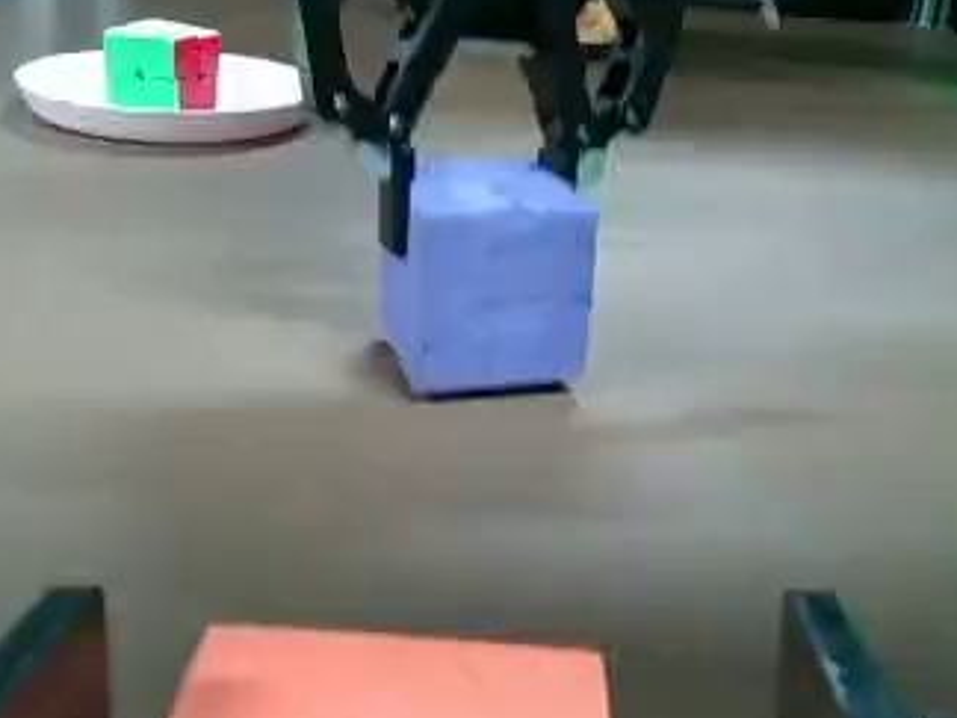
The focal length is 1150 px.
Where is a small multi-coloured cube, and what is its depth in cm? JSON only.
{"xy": [160, 63], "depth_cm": 67.2}
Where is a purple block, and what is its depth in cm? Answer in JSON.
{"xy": [488, 291], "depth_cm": 36.9}
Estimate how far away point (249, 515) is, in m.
0.308
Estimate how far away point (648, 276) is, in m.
0.520
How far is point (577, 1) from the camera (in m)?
0.378
